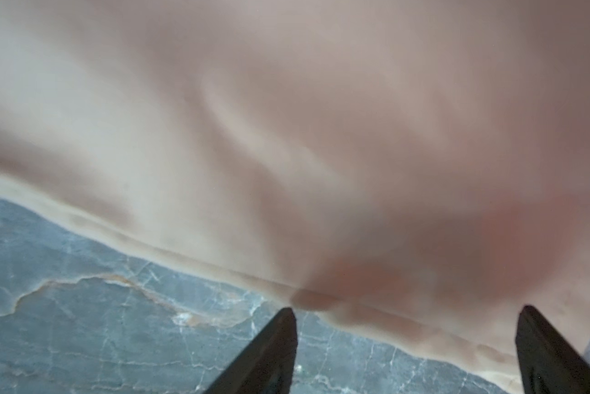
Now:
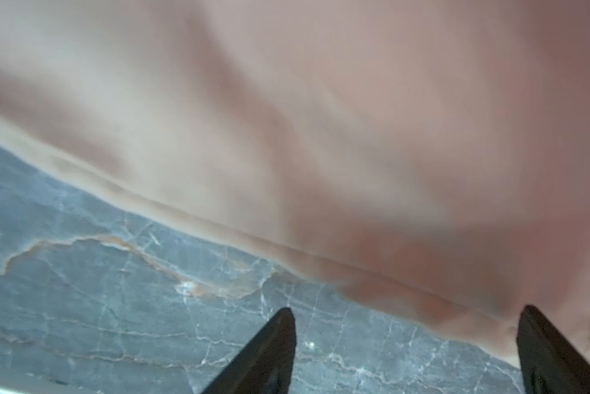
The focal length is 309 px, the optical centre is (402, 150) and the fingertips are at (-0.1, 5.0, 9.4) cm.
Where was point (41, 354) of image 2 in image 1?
[45, 386]
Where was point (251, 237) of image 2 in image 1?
[241, 275]
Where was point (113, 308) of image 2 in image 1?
[113, 340]
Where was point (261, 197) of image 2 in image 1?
[250, 241]
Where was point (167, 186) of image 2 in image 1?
[168, 235]
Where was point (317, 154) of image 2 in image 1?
[299, 200]
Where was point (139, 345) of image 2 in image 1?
[137, 374]
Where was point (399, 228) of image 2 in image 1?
[375, 259]
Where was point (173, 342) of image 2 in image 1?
[170, 369]
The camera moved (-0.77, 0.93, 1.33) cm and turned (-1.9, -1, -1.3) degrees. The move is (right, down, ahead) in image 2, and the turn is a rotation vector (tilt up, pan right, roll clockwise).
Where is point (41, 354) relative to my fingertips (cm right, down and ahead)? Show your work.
In image 1: (45, 386)
Lens distortion: small
With the camera's turn undone = (45, 386) rotated by (1.9, 1, 1.3) degrees = (61, 358)
Parallax in x = 61 - 41 = 20 px
Pixels from centre = 61 - 402 = -341 px
Depth = (focal length * move right - pixels from centre * move ahead) / parallax = (309 * (-0.77) - (-341) * 1.33) / 20 = (-237.93 - (-453.53)) / 20 = 215.6 / 20 = 10.8 cm
Right of the camera ~ -12.7 cm
Down from the camera ~ 6.7 cm
Offset = (right, down, depth) - fingertips = (-12.7, 6.7, 10.8) - (-0.1, 5.0, 9.4) = (-12.6, 1.7, 1.4) cm
Would closing now pinch that exact spot? no
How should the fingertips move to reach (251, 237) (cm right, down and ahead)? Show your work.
In image 1: (241, 275)
Lens distortion: small, but non-square pixels can throw off triangulation
Depth ~ 10.2 cm
Right of the camera ~ -5.0 cm
Down from the camera ~ 2.7 cm
Offset = (right, down, depth) - fingertips = (-5.0, 2.7, 10.2) - (-0.1, 5.0, 9.4) = (-4.9, -2.3, 0.8) cm
Would closing now pinch that exact spot? no
